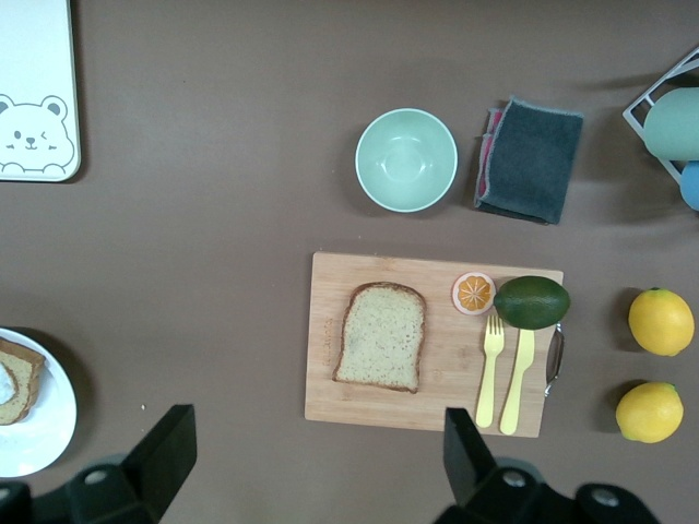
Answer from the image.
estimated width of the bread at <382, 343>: 0.108 metres
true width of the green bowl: 0.120 metres
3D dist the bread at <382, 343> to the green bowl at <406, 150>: 0.255 metres
